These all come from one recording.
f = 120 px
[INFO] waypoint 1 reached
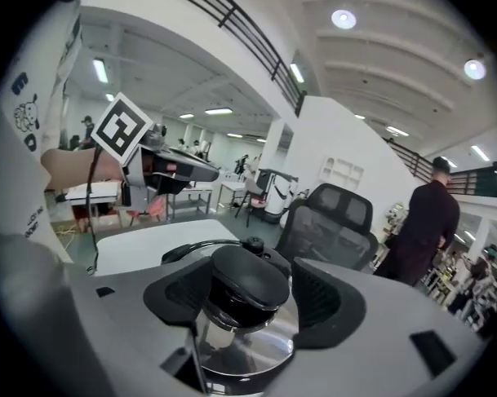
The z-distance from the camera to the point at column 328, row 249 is 0.6 m.
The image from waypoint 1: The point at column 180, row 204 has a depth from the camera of 2.1 m.
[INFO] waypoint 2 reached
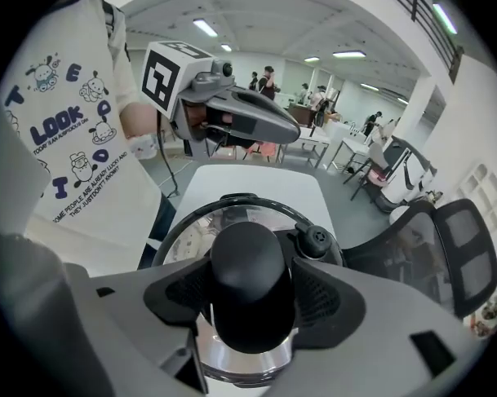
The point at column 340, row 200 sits 1.7 m from the camera.
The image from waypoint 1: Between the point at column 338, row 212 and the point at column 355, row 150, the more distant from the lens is the point at column 355, row 150.
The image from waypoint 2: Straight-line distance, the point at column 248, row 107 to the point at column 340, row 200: 2.2 m.
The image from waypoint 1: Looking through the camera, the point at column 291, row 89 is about 3.0 m away.
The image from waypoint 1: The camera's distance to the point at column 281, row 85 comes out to 2.6 m.
